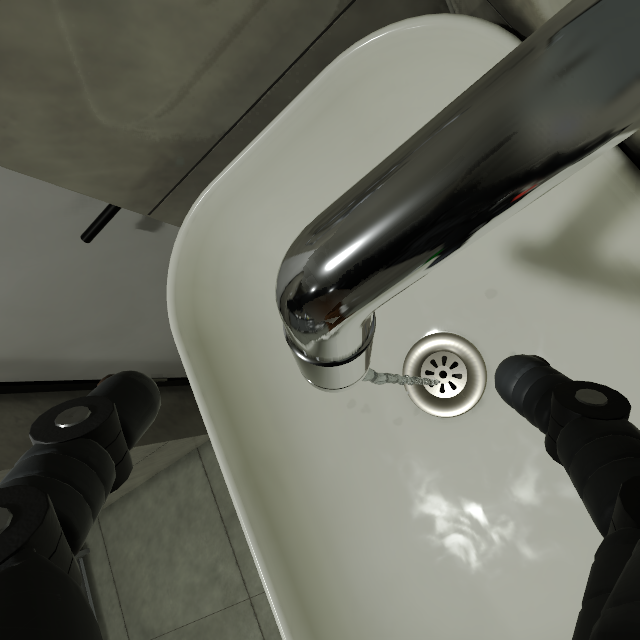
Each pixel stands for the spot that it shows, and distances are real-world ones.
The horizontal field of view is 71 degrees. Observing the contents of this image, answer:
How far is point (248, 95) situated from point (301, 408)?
29.9 centimetres

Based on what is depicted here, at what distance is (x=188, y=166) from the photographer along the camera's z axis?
461 millimetres

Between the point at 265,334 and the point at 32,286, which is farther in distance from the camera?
the point at 32,286

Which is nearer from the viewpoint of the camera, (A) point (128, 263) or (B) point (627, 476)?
(B) point (627, 476)

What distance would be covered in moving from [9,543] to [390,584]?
14.57 inches

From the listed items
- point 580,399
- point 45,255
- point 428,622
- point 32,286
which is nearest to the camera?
point 580,399

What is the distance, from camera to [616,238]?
287mm

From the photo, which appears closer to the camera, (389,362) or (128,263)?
(389,362)

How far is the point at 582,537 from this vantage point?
0.323 m

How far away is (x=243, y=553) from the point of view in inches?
57.40

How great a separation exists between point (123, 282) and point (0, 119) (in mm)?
587

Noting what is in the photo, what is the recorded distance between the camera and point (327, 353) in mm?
121

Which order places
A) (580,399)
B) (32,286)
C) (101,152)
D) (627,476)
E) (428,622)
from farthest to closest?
1. (32,286)
2. (101,152)
3. (428,622)
4. (580,399)
5. (627,476)

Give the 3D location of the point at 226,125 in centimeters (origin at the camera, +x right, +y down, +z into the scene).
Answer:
(-9.1, -18.9, 43.7)

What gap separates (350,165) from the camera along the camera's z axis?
42.0cm

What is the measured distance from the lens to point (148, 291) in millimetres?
968

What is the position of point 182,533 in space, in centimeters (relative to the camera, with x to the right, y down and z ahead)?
(-49.0, 76.1, 160.3)

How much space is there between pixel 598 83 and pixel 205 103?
39.8 cm

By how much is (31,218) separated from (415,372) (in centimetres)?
61.4

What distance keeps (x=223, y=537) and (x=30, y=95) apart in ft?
4.849

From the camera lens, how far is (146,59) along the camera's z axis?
350 millimetres

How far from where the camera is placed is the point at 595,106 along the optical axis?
0.073 m

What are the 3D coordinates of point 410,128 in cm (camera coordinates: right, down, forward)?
(7.9, -16.8, 39.3)
